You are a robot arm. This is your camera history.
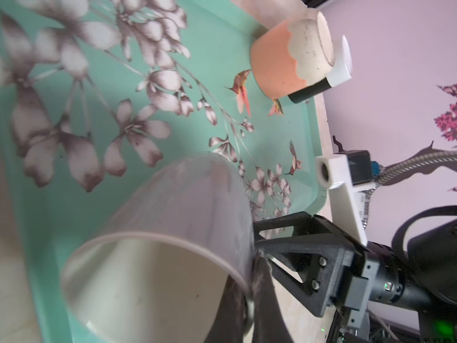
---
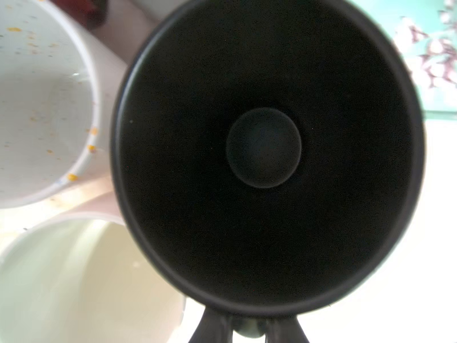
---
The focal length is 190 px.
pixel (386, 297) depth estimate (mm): 223
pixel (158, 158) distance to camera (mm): 84
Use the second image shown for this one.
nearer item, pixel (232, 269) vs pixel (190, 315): pixel (232, 269)
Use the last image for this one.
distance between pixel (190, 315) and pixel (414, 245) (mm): 270
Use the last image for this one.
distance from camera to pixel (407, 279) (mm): 220
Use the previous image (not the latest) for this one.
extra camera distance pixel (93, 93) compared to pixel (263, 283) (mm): 63
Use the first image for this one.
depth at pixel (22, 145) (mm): 113
